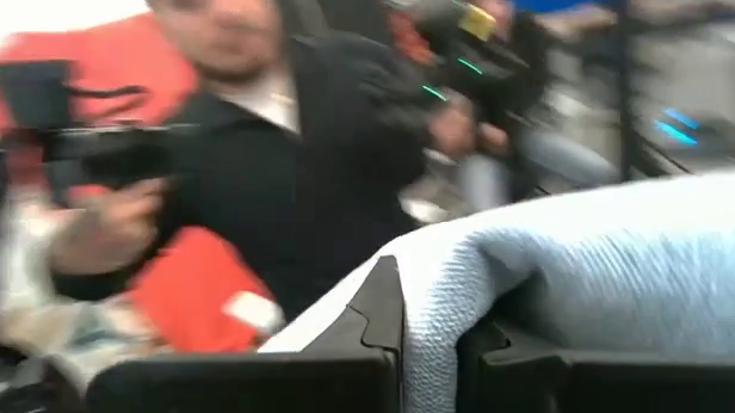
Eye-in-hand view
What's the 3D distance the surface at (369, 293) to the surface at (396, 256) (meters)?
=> 0.020 meters
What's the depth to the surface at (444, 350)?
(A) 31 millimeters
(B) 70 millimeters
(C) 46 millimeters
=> B
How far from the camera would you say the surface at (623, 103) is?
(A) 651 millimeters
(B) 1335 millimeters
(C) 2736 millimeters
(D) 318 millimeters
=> A
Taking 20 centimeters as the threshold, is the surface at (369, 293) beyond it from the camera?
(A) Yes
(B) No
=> B
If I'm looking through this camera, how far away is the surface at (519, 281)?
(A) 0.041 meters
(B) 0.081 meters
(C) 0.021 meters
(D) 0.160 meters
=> B
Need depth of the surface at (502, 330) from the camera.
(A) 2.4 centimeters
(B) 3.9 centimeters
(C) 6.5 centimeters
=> C
